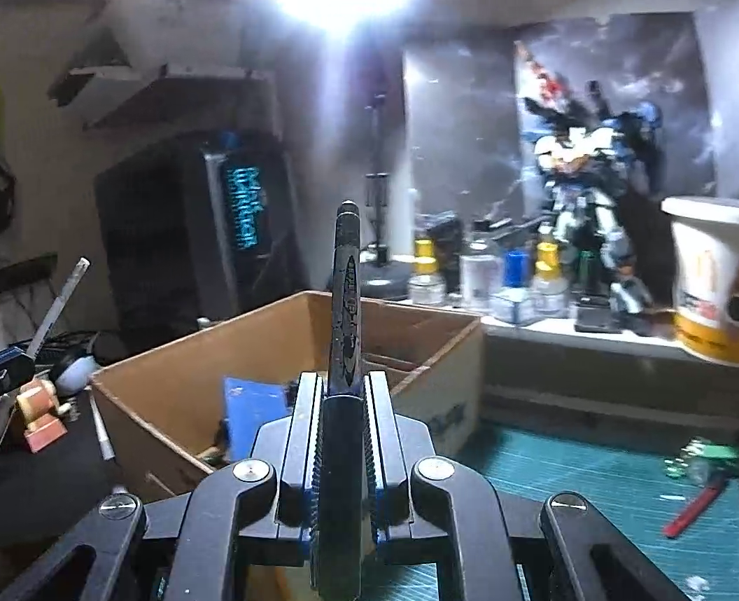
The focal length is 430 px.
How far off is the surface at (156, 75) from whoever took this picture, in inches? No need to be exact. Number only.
23
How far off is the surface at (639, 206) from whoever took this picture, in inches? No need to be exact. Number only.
16
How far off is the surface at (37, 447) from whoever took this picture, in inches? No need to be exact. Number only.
18
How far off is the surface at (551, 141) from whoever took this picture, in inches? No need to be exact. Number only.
18
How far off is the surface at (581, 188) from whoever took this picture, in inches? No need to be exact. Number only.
17
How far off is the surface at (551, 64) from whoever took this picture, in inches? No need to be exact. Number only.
19
